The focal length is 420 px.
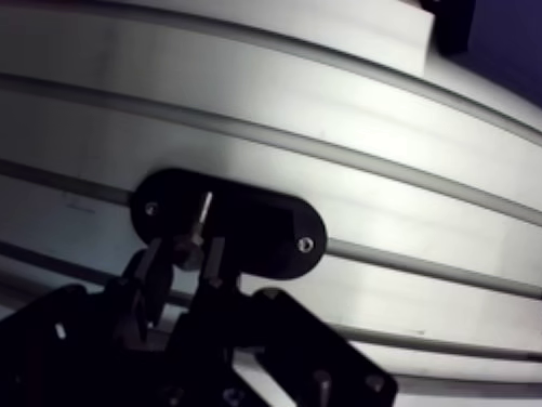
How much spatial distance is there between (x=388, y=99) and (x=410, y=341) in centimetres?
15.3

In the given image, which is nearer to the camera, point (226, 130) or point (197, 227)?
point (197, 227)

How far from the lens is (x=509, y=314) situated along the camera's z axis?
24.6 centimetres

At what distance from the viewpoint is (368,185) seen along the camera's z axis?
0.730 feet

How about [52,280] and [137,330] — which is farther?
[52,280]

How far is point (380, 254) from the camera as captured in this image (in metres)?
0.237

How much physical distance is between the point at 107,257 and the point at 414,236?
0.176 meters

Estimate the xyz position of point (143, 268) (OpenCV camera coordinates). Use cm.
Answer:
(-4.6, 2.3, 14.4)

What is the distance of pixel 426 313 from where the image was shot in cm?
24.0

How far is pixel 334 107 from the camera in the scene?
0.699 ft

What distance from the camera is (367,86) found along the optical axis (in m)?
0.212

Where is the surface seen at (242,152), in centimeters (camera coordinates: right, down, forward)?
(-1.5, -2.7, 21.5)

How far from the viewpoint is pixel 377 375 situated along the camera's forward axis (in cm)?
9.5

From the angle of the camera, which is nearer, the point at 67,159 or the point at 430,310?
the point at 67,159

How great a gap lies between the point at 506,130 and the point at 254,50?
0.517 ft

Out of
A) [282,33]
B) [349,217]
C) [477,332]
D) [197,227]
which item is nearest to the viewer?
[197,227]

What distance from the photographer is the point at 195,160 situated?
0.214m

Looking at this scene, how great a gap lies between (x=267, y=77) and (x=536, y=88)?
6.46 inches

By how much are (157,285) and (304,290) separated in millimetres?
104

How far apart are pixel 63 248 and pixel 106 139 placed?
6.8 centimetres

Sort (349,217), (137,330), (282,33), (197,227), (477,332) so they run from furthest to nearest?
(477,332) → (349,217) → (282,33) → (197,227) → (137,330)

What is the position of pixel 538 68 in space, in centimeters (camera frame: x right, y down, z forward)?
(16.6, -8.5, 20.9)

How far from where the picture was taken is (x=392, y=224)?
0.746 ft
